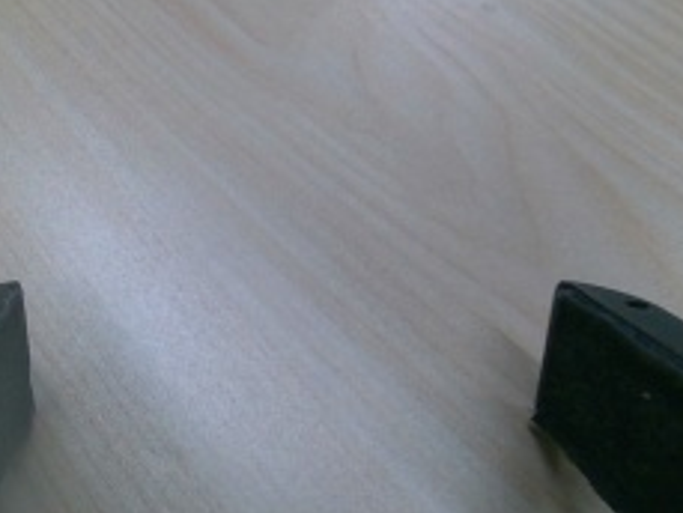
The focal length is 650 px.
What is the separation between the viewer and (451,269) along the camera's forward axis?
0.122m

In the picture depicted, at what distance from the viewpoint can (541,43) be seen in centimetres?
15.5

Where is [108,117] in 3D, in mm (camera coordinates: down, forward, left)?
(-29, 130, 48)

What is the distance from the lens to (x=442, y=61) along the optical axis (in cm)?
14.9

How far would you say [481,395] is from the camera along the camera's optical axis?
11.1 centimetres

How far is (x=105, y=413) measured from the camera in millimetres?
99

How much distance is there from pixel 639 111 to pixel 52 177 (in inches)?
4.78

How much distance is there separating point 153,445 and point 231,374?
0.017 m

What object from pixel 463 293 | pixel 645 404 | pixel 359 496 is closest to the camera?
pixel 645 404

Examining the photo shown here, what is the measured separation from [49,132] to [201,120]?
0.031 metres

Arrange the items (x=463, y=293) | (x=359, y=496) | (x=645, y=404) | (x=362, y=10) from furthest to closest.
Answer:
(x=362, y=10)
(x=463, y=293)
(x=359, y=496)
(x=645, y=404)

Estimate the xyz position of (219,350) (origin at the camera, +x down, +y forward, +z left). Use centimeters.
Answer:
(1.6, 10.7, 2.1)

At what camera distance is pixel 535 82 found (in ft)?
0.489

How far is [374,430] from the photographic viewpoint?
0.105 meters

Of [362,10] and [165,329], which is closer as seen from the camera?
[165,329]

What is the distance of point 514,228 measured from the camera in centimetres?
12.8

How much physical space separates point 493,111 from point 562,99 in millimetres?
15

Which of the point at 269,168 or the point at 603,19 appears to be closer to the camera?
the point at 269,168

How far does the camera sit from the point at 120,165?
0.406ft

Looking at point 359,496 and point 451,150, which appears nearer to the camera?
point 359,496

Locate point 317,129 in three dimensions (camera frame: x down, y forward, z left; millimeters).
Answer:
(-26, 135, 5)

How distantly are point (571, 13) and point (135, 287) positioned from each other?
11.9cm

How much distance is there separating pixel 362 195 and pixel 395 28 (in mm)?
47
